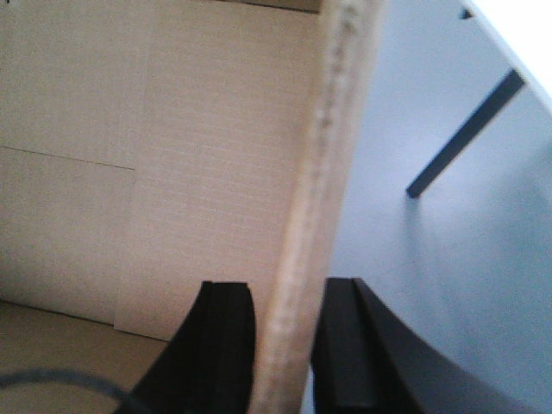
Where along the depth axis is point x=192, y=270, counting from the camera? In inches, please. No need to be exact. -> Maybe 12 in.
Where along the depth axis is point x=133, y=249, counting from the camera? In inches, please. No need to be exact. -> Maybe 12 in.
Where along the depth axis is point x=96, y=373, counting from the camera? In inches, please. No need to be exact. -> Maybe 10 in.
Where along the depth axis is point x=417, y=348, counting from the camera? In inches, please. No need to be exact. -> Maybe 3 in.
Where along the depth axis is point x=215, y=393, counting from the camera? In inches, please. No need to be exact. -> Maybe 3 in.
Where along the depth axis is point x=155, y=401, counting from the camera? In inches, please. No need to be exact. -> Maybe 3 in.
